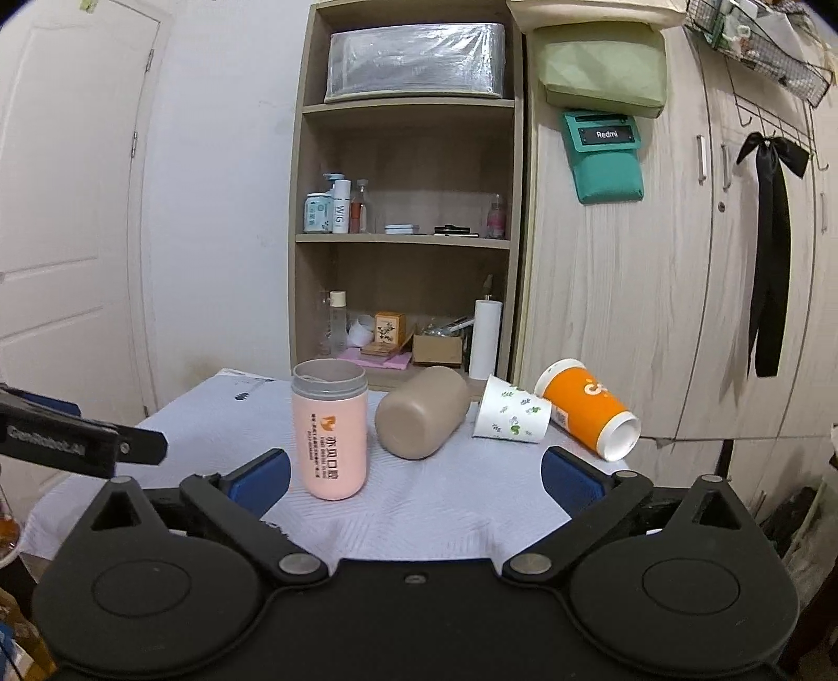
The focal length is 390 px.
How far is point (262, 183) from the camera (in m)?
1.090
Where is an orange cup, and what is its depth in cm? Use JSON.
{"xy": [590, 414], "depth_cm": 41.3}
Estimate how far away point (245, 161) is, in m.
1.073
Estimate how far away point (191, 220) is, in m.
1.153
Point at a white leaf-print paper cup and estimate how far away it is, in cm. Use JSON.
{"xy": [511, 414], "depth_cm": 42.0}
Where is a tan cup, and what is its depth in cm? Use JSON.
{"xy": [422, 419], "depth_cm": 36.8}
